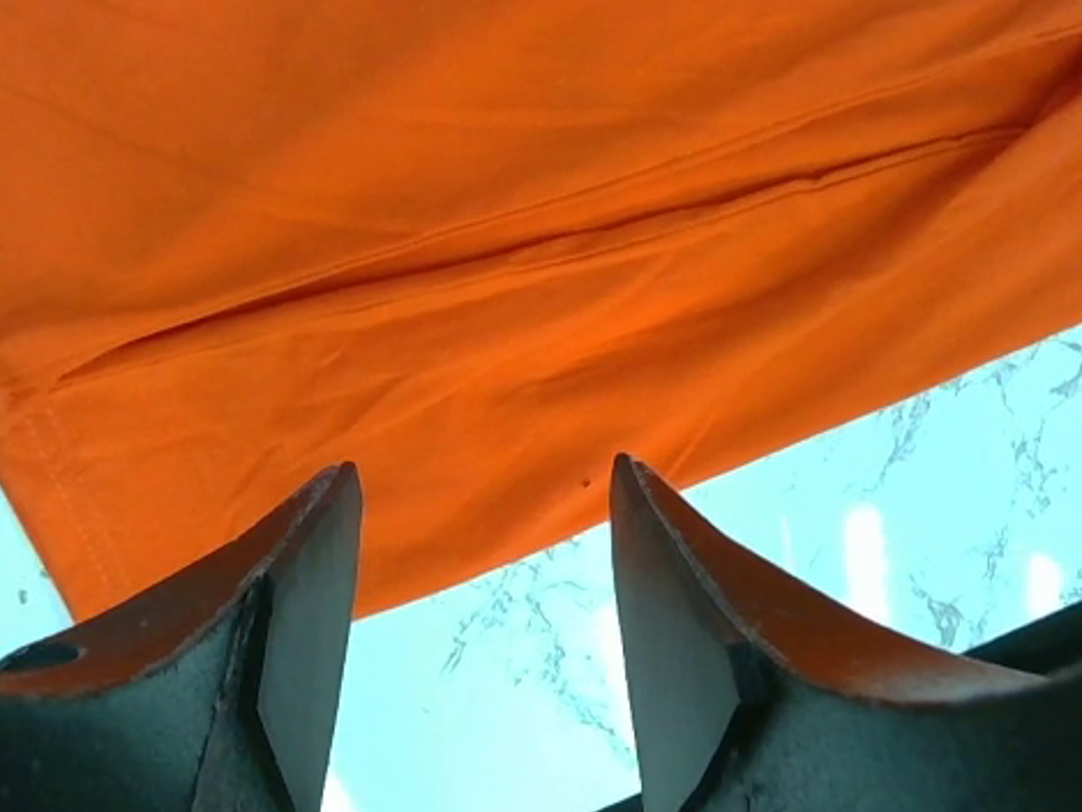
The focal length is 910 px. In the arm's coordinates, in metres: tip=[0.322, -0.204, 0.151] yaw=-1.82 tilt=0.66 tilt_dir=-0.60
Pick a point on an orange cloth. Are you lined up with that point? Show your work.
Orange cloth: at (474, 162)
Going straight down, the gripper lands at: (374, 322)
Gap right in the image ≈ 0.031 m
Gap up in the image ≈ 0.047 m
Image right, in the arm's axes = (cos(yaw), sin(yaw)) = (cos(-1.82), sin(-1.82)) = (-0.247, -0.969)
Image up, in the arm's axes = (-sin(yaw), cos(yaw)) = (0.969, -0.247)
Move = gap right * image right + gap up * image up = 0.031 * (-0.247, -0.969) + 0.047 * (0.969, -0.247) = (0.038, -0.042) m
New position = tip + move = (0.322, -0.204) + (0.038, -0.042) = (0.360, -0.246) m
Distance to move = sqrt(0.038^2 + (-0.042)^2) = 0.057 m
Lined up (within 0.02 m)? 0.057 >= 0.02, so no
